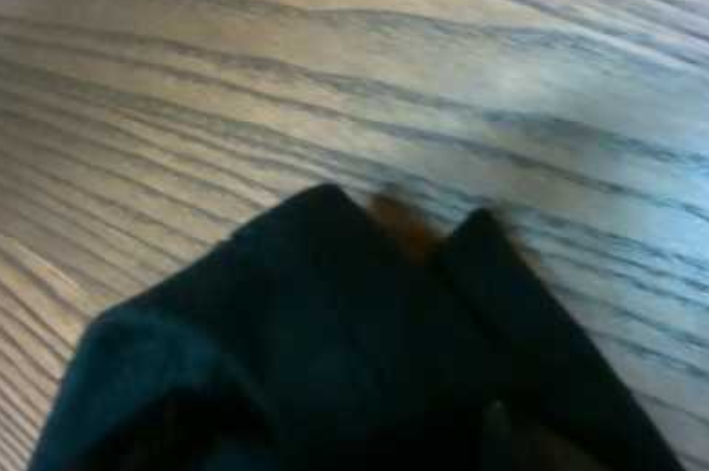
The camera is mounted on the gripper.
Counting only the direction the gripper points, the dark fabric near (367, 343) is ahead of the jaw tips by 1.6 centimetres.
